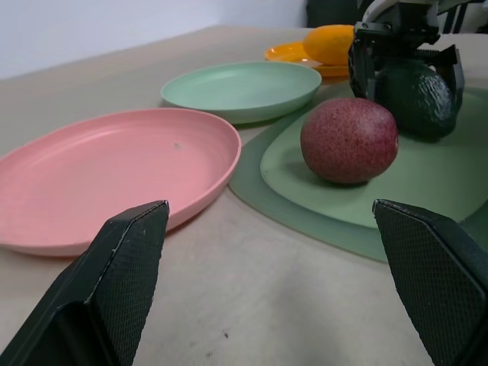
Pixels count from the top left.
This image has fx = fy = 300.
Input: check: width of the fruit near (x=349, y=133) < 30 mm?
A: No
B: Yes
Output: A: No
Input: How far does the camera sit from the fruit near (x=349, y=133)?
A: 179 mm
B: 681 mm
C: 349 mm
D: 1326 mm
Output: A: 179 mm
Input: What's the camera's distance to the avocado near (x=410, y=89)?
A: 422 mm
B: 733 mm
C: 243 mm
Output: C: 243 mm
